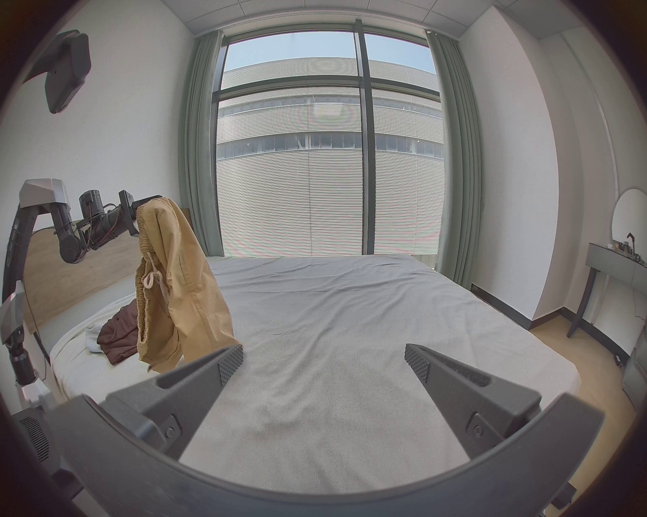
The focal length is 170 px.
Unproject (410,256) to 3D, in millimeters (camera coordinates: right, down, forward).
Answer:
(750, -20, 1393)

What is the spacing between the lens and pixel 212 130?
4.127 ft

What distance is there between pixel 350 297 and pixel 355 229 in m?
0.95

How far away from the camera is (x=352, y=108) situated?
4.236 ft

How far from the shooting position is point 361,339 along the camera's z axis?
493 millimetres

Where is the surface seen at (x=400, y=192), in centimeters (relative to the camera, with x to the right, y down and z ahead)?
(67.3, -57.4, 138.5)

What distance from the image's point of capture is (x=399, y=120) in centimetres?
122.5

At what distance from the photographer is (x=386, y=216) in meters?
1.44

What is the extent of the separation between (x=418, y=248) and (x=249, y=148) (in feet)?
5.96

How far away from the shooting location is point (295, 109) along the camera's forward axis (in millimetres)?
1283

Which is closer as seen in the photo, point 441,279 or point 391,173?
point 441,279

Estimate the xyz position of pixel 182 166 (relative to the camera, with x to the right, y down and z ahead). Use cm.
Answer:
(-129.0, -84.7, 122.0)

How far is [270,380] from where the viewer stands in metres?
0.36

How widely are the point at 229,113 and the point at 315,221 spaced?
1394 mm

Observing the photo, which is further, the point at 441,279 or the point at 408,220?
the point at 408,220

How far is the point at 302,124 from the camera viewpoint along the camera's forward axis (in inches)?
52.12

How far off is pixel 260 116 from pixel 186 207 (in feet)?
3.57

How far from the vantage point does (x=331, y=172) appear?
144.7 centimetres

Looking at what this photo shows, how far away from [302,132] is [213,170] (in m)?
0.89

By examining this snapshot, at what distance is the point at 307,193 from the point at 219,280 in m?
1.01
